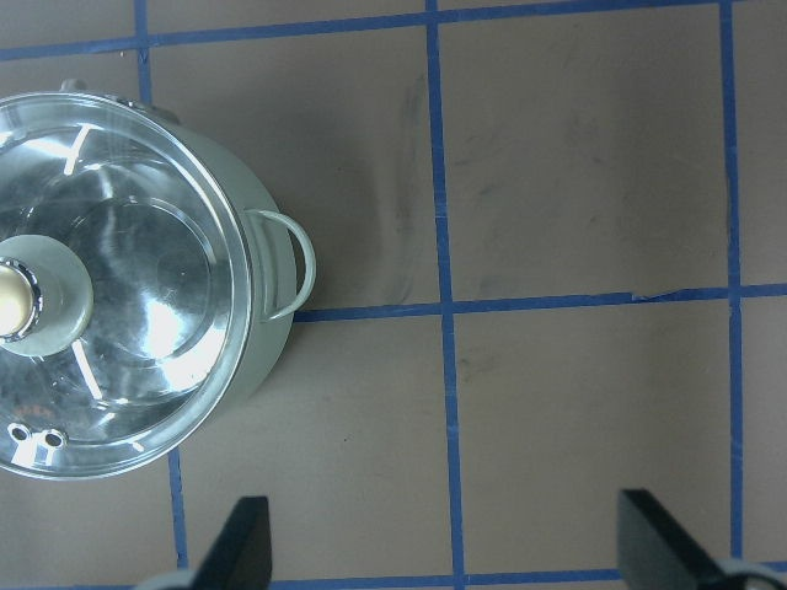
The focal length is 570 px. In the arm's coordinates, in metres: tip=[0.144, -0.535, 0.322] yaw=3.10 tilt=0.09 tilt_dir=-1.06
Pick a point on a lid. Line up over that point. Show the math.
Lid: pixel (127, 285)
Spot straight below the gripper: (430, 357)
Error right in the image ≈ -0.225 m
Error up in the image ≈ 0.065 m
Image right, in the arm's axes = (cos(yaw), sin(yaw)) = (cos(3.10), sin(3.10)) = (-0.999, 0.042)
Image up, in the arm's axes = (-sin(yaw), cos(yaw)) = (-0.042, -0.999)
Move = error right * image right + error up * image up = -0.225 * (-0.999, 0.042) + 0.065 * (-0.042, -0.999) = (0.222, -0.074) m
New position = tip + move = (0.144, -0.535) + (0.222, -0.074) = (0.366, -0.609) m
Length of the move = sqrt(0.222^2 + (-0.074)^2) = 0.234 m
Already lined up (within 0.02 m)? 0.234 >= 0.02, so no
